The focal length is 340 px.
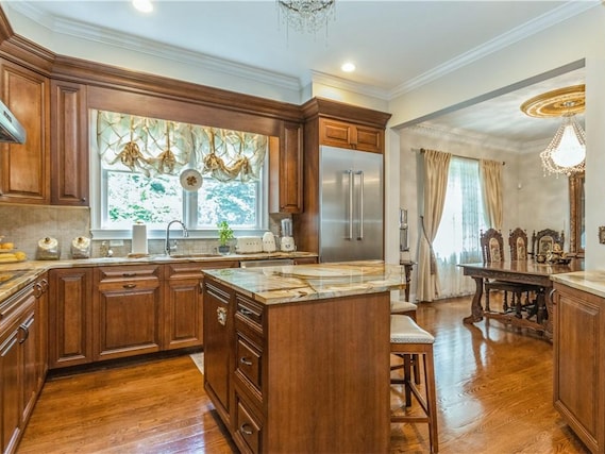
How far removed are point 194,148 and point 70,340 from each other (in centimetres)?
217

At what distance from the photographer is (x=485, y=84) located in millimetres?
3204

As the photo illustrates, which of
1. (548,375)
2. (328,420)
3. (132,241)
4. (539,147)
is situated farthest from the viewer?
(539,147)

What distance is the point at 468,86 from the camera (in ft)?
11.1

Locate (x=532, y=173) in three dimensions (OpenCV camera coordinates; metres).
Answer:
(4.47, -1.03, 6.65)

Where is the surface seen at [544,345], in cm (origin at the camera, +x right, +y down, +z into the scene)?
(250, 122, 352)

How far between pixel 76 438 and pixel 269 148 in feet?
10.7

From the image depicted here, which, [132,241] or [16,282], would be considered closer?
[16,282]

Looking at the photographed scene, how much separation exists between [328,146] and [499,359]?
2.75 metres

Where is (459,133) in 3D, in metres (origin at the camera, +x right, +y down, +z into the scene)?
(2.71, -1.61, 5.90)

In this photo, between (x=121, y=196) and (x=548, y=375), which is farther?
(x=121, y=196)

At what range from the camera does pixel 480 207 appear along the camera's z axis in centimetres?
624

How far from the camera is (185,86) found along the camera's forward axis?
345cm

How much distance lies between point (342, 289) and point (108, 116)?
3.05m

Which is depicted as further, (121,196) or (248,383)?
(121,196)

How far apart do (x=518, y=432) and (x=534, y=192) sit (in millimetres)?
5914

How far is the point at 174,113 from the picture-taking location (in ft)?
11.4

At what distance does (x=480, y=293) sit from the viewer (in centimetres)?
434

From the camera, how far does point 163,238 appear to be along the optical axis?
3.69 meters

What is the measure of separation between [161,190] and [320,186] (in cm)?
175

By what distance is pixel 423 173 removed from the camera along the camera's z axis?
5549 millimetres

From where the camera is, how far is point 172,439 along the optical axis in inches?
77.3

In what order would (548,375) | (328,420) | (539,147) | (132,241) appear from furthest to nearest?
(539,147) → (132,241) → (548,375) → (328,420)
